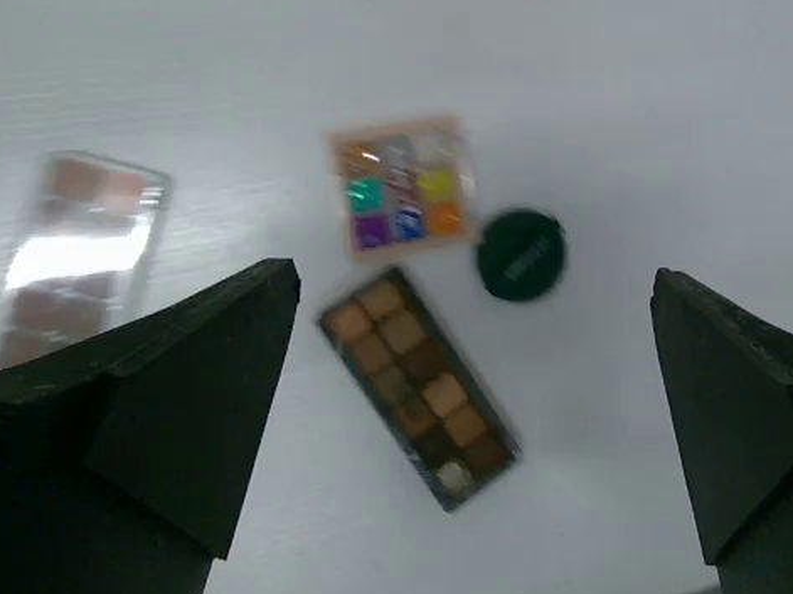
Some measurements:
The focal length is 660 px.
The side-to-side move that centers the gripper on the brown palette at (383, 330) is 5.4 centimetres to the left.
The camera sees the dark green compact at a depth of 36.3 centimetres.
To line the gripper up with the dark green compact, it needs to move 1.8 centimetres to the right.
